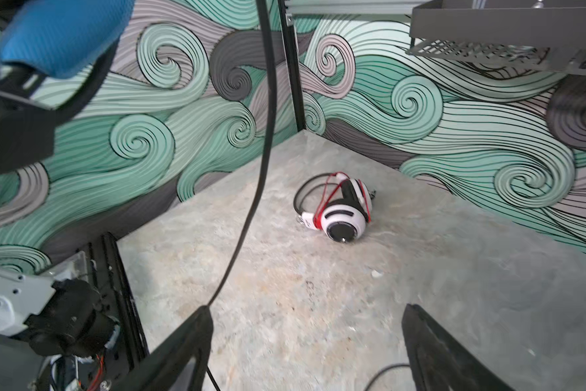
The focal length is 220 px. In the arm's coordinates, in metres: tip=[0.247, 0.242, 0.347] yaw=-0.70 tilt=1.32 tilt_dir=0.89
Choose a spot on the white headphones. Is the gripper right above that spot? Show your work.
White headphones: pixel (341, 214)
Spot straight below the gripper: below the image
Error right in the image ≈ 0.057 m
Error up in the image ≈ 0.282 m
Image right, in the arm's axes = (cos(yaw), sin(yaw)) = (cos(-0.70), sin(-0.70)) = (0.765, -0.644)
Image up, in the arm's axes = (-sin(yaw), cos(yaw)) = (0.644, 0.765)
Move = error right × image right + error up × image up = 0.057 × (0.765, -0.644) + 0.282 × (0.644, 0.765) = (0.225, 0.179) m
Goal = tip + move = (0.247, 0.242) + (0.225, 0.179) = (0.472, 0.421) m
Length of the move = √(0.225² + 0.179²) = 0.288 m
Lined up (within 0.02 m)? 0.288 ≥ 0.02, so no
